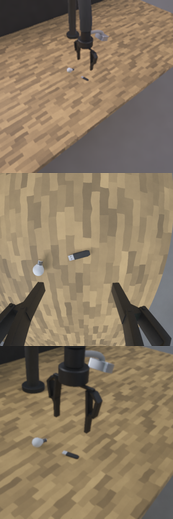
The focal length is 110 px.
[request] How far from the camera would you say the bulb located at (38, 268) is? No need to be exact. Use a full sentence.
[reply] The distance from the camera to the bulb located at (38, 268) comes out to 23 centimeters.
[request] Give me the depth of the USB stick located at (79, 255). No need to be exact. Use a full sentence.
[reply] The camera is separated from the USB stick located at (79, 255) by 23 centimeters.
[request] From this vantage point, how far off is point (153, 288)? No need to be exact. Use a full sentence.
[reply] Point (153, 288) sits 28 centimeters from the camera.
